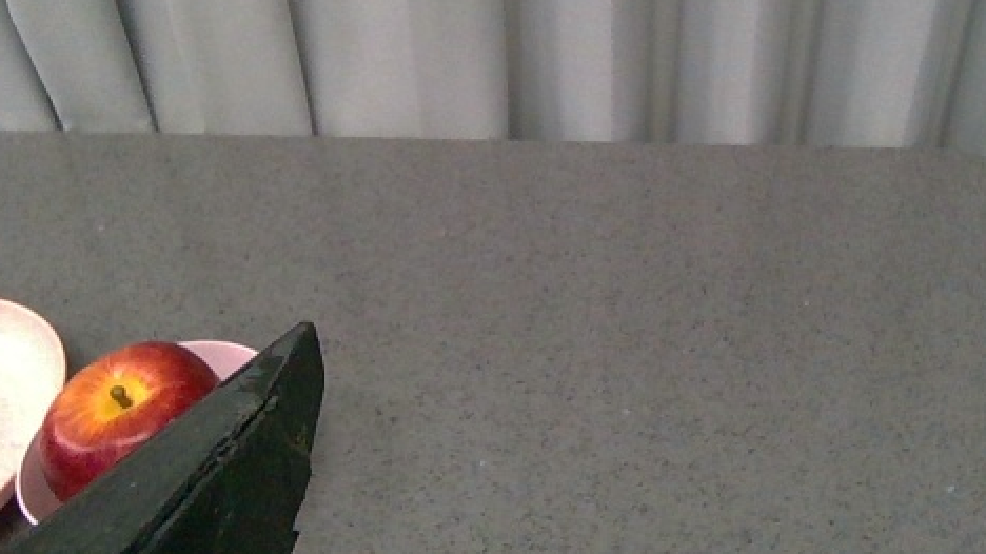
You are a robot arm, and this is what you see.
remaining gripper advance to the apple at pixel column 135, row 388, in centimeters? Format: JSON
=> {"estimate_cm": 18.6}
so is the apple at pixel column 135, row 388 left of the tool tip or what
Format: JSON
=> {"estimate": true}
